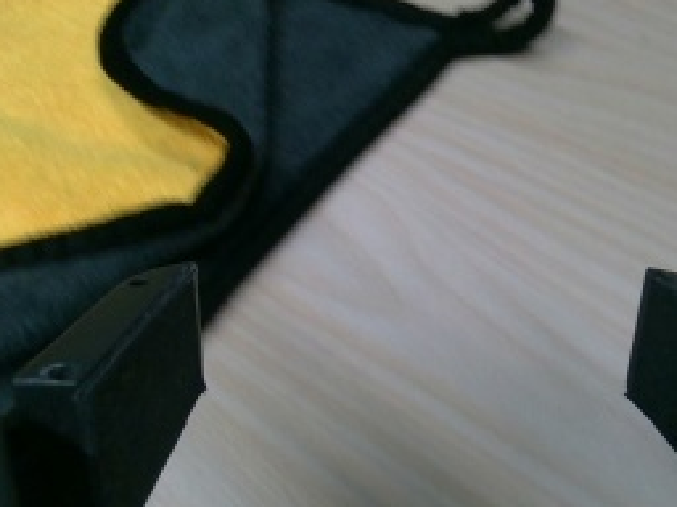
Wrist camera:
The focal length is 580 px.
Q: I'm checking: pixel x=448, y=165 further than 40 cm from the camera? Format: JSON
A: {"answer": false}
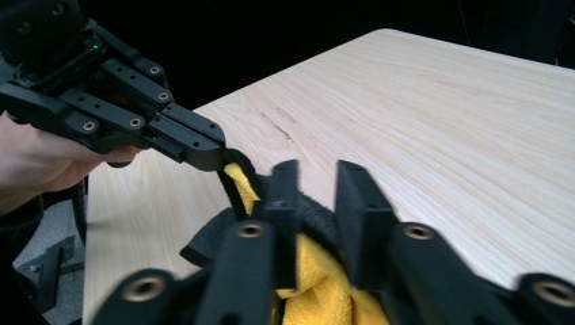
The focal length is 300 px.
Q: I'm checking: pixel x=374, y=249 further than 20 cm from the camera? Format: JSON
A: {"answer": false}
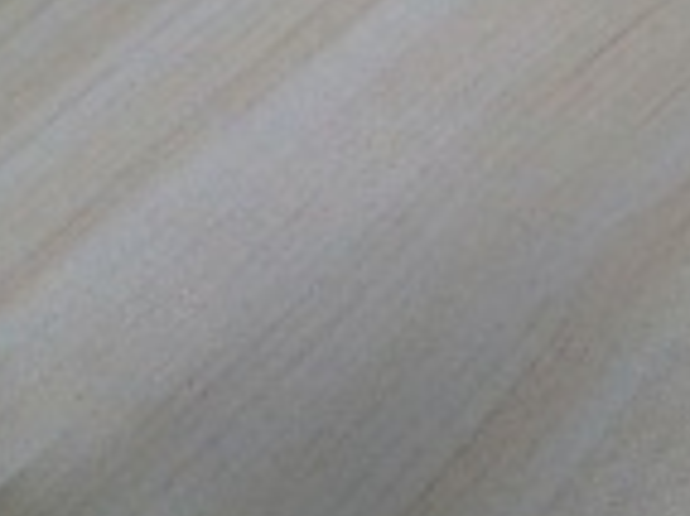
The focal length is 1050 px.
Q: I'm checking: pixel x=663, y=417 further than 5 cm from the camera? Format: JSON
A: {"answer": true}
